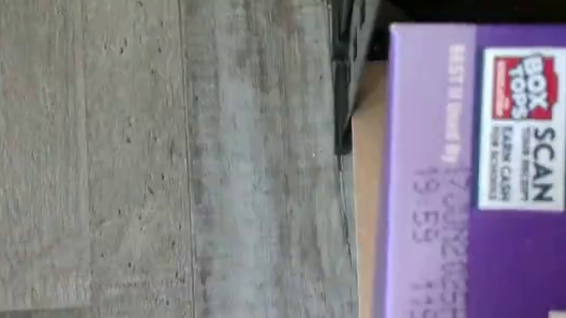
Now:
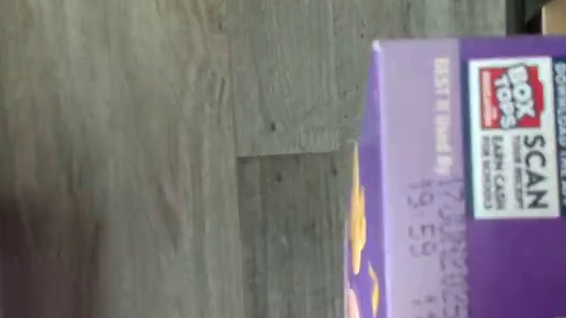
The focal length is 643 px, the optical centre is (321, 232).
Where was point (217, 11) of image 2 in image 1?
out of view
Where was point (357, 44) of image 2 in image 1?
[122, 148]
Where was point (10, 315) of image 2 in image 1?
out of view
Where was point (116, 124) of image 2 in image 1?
out of view
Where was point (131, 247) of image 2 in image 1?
out of view
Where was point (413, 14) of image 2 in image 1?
[203, 109]
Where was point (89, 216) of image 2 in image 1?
out of view
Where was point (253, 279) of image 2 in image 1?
out of view
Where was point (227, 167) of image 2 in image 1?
out of view
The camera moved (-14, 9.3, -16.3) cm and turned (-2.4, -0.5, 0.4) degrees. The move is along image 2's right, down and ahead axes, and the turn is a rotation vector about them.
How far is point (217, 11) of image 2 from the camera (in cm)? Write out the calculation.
Same point in image 1: out of view, so can't triangulate
Depth by eye ~ 52.9 cm
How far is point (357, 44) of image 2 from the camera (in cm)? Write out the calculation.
Same point in image 1: (122, 148)
Lens distortion: small
With the camera's turn undone = (122, 148) rotated by (2.4, 0.5, -0.4) degrees = (126, 122)
Parallax in x = 126 - 357 = -231 px
Pixels from centre = 126 - 321 = -195 px
Depth = (focal length * move right - pixels from centre * move ahead) / parallax = (643 * (-14) - (-195) * (-16.3)) / (-231) = (-9002 - 3178.5) / (-231) = -12180.5 / (-231) = 52.7 cm
